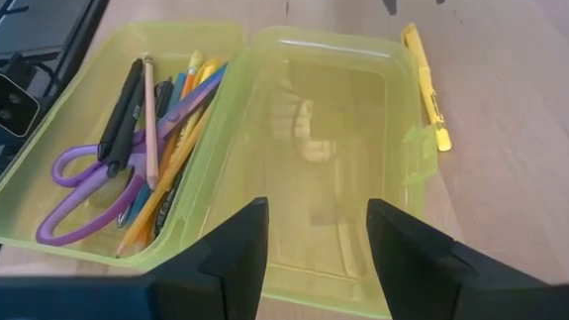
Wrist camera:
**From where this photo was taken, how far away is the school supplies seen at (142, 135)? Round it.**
Approximately 24 cm.

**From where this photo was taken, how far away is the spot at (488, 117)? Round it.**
Approximately 24 cm.

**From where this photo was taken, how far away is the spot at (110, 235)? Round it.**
Approximately 22 cm.

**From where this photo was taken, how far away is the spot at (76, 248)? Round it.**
Approximately 22 cm.

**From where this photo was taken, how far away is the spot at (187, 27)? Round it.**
Approximately 30 cm.

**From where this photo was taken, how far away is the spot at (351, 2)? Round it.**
Approximately 35 cm.

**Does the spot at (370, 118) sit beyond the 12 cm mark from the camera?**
Yes.

